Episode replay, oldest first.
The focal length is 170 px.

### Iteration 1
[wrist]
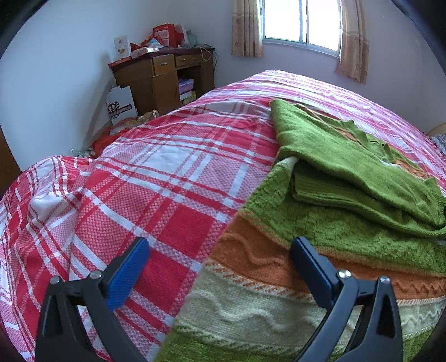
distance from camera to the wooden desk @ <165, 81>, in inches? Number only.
46.6
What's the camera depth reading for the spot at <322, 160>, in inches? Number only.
5.1

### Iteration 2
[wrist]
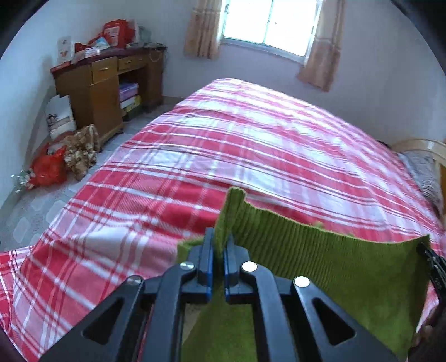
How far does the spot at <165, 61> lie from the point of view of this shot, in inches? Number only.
57.2
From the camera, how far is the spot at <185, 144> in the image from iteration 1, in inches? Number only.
7.2
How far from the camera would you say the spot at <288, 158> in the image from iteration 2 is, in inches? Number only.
12.8
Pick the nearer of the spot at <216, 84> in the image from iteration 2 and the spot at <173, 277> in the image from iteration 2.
spot at <173, 277> in the image from iteration 2
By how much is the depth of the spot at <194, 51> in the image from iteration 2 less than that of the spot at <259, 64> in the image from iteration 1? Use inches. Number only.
9.3
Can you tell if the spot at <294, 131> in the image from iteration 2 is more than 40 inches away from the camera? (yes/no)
no
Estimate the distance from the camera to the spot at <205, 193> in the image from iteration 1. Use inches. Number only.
5.2
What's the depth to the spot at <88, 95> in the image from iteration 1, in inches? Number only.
39.1
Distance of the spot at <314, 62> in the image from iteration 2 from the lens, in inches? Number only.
43.7
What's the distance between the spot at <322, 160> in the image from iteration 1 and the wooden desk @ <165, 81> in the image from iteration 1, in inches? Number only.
58.5
